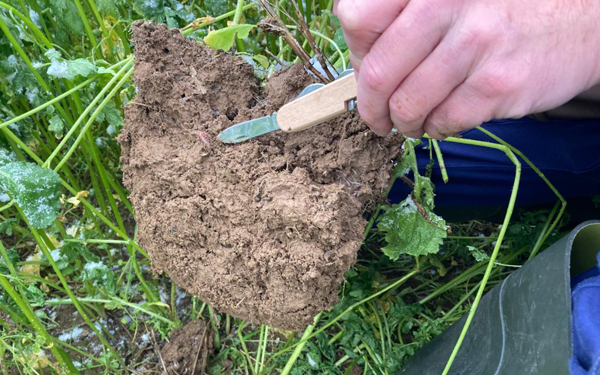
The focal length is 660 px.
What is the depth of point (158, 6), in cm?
65.0
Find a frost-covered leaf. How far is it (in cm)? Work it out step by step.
Location: (411, 230)
Edge pixels: (377, 223), (445, 237)
Span in the image = √((445 − 377)² + (237 − 223)²) = 69 px
True span ≈ 5.3 cm
Distance = focal length × true span / span in the image = 660 × 5.3 / 69 = 50.7 cm
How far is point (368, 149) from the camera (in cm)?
48.6
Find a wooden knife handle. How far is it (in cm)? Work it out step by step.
Location: (318, 105)
Edge pixels: (279, 126), (356, 85)
Span in the image = √((356 − 279)² + (126 − 85)²) = 87 px
True span ≈ 6.1 cm
Distance = focal length × true span / span in the image = 660 × 6.1 / 87 = 46.3 cm
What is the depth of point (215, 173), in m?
0.520
